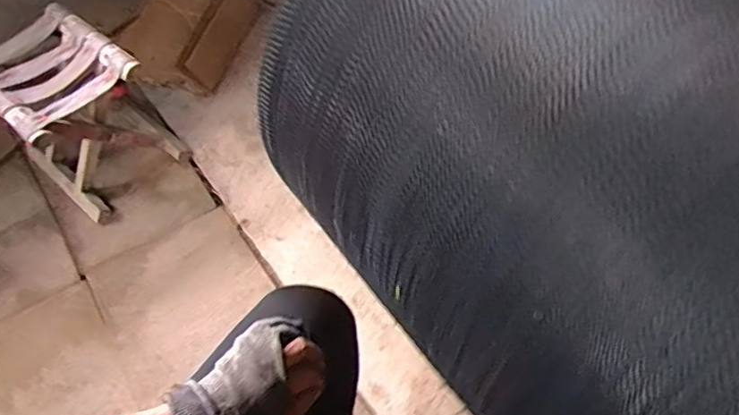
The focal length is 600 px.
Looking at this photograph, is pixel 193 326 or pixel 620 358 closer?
pixel 620 358

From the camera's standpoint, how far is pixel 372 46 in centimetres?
60.2

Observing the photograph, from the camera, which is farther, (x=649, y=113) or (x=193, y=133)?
(x=193, y=133)

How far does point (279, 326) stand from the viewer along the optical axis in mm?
606

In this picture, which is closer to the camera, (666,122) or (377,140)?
(666,122)

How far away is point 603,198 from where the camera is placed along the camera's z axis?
45.2 cm

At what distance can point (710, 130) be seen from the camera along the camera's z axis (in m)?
0.425

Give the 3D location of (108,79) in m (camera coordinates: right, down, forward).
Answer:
(-0.480, -0.236, 1.111)

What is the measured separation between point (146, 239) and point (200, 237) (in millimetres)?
111

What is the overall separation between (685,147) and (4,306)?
1185mm

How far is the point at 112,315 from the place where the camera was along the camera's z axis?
1.124 meters

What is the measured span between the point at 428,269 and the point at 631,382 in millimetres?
215

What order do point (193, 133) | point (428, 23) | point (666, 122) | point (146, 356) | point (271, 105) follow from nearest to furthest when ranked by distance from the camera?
point (666, 122)
point (428, 23)
point (271, 105)
point (146, 356)
point (193, 133)

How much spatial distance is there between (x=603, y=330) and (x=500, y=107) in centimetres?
19.9

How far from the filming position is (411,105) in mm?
569

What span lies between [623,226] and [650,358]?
0.097m

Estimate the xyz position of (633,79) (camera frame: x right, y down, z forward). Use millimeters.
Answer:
(206, -100, 463)

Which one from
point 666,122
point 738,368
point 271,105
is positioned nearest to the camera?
point 738,368

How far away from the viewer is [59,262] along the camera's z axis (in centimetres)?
119.9

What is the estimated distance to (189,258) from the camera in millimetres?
1190

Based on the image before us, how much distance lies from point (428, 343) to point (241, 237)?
27.18 inches

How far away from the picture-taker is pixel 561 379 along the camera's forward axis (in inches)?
18.92

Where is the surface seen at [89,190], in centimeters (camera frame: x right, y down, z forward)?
(-59.1, -3.5, 126.9)
